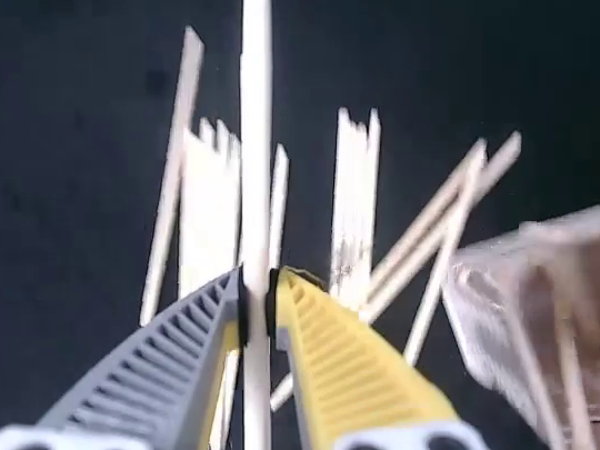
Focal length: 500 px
Is the loose chopsticks seen at <355, 207> in excess of 62 cm from the lens? True or false?
false
i need the depth for the spot at pixel <223, 152>
(Unit: cm) A rough figure will do.
~32 cm
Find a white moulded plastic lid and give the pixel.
not in this picture
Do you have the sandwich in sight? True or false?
false
